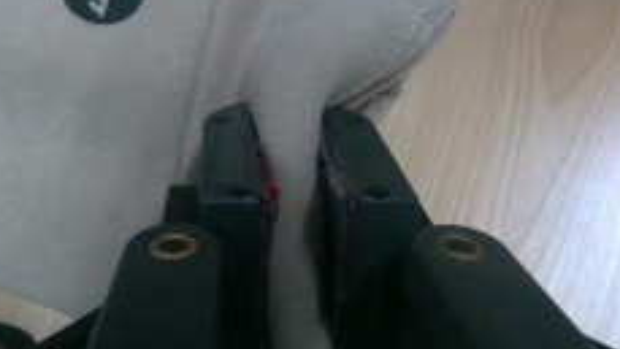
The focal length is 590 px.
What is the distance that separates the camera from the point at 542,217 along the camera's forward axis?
21.5 cm

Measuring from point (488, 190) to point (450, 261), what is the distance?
0.15 meters

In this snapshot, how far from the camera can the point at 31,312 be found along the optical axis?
0.738ft

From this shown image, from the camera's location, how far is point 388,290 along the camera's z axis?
0.08 meters

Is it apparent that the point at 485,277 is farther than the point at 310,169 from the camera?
No

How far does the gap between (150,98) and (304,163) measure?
0.121 ft

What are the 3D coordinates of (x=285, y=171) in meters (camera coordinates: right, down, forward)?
(-0.004, -0.001, 0.097)

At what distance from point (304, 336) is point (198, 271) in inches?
1.02

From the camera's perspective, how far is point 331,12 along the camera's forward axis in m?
0.12

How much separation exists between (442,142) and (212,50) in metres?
0.13

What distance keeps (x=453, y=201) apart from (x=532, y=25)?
0.07 meters

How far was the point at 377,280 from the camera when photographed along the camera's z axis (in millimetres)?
79

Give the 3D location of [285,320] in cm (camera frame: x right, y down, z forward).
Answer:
(-0.4, 2.1, 8.7)

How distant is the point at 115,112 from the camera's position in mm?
111

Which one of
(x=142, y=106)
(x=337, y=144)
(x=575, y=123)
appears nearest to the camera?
(x=337, y=144)

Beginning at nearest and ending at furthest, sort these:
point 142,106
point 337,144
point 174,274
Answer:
1. point 174,274
2. point 337,144
3. point 142,106

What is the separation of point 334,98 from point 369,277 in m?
0.04

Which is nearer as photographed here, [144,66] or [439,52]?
[144,66]

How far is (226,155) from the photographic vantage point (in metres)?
0.09

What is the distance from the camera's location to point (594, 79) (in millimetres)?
225

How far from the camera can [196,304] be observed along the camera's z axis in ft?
0.20

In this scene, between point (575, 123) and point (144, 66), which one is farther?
point (575, 123)

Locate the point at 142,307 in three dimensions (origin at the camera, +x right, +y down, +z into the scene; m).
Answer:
(-0.017, 0.014, 0.060)
